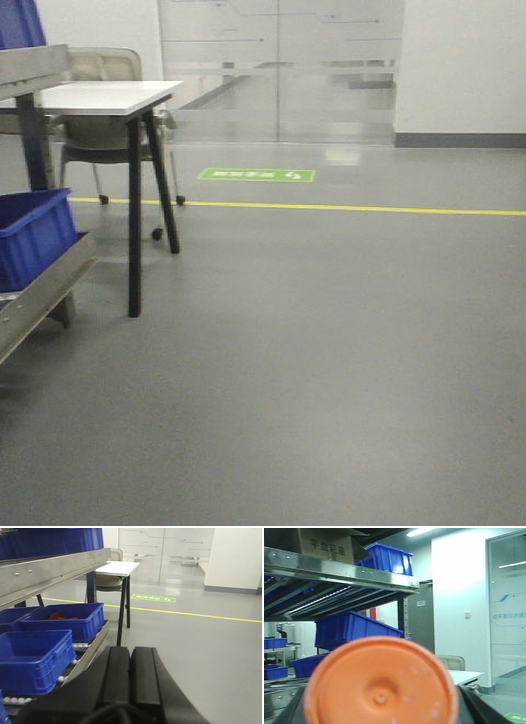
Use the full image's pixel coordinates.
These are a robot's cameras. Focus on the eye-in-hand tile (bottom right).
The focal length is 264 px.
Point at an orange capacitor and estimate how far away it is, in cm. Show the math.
Pixel: (380, 705)
Edges: (304, 702), (459, 702)
Apparent span = 459 - 304 = 155 px
Actual span ≈ 4.8 cm
Depth = focal length · actual span / apparent span = 264 · 4.8 / 155 = 8.2 cm
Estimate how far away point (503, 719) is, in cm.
8.4
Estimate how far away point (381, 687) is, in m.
0.08
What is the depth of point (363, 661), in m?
0.09
